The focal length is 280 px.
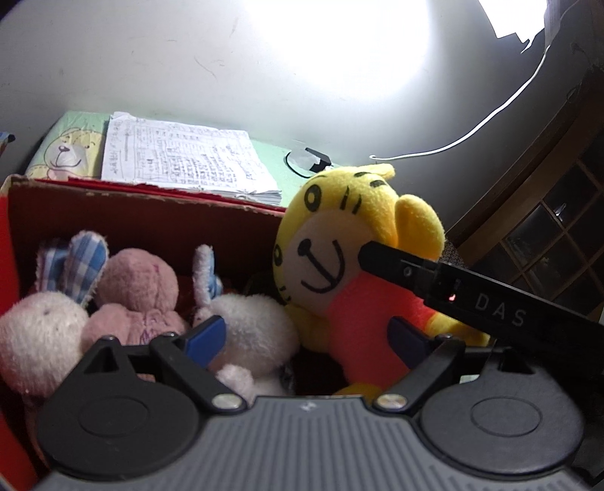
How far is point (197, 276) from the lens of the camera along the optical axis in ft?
0.585

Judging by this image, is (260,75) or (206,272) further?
(260,75)

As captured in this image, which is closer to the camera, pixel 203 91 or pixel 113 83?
pixel 113 83

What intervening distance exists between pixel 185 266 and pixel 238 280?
0.187 ft

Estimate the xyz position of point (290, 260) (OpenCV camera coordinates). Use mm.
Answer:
(-14, 7, 191)

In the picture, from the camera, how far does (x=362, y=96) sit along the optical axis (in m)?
0.586

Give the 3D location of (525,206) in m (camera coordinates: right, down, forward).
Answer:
(1.156, -0.239, 1.185)

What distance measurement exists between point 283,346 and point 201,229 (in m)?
0.107

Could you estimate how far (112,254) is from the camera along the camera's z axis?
172 mm

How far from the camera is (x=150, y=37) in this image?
30.6 centimetres

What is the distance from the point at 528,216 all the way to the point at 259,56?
1.483 m

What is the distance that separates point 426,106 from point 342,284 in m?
0.732

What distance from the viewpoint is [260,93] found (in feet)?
1.612

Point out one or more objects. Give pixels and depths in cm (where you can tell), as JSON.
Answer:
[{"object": "red cardboard box", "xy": [150, 204], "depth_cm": 16.5}, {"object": "wooden cabinet", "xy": [547, 234], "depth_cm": 109.8}, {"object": "white bunny", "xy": [252, 329], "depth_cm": 15.5}, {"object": "pink bear", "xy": [135, 287], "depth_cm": 14.4}, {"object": "pale plush", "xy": [37, 332]}, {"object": "tiger plush", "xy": [339, 257], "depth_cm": 16.9}]

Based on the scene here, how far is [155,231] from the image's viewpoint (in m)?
0.182

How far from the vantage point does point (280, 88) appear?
0.500 meters

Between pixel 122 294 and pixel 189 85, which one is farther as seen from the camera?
pixel 189 85

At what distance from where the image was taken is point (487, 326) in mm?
79
